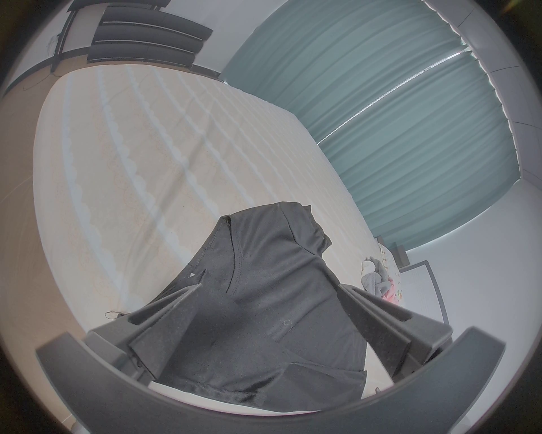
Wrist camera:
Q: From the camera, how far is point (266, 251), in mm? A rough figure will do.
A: 248
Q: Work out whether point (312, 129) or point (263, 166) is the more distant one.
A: point (312, 129)
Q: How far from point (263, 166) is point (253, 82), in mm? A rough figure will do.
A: 1865
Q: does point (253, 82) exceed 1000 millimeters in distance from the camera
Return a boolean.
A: True
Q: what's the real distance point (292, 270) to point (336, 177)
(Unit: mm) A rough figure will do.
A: 1024
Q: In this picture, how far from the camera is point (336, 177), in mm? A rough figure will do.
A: 1074
